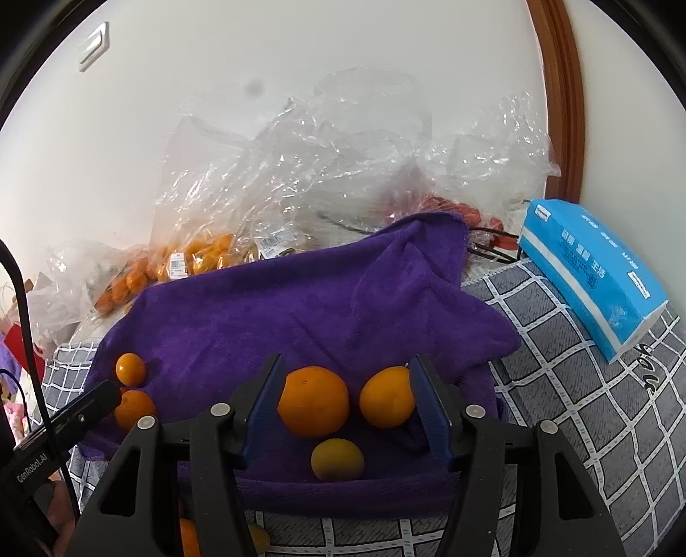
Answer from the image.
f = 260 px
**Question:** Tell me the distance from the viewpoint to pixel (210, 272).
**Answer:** 260 millimeters, roughly.

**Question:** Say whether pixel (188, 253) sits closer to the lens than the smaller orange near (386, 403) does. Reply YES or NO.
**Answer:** NO

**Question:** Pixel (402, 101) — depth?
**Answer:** 163 millimeters from the camera.

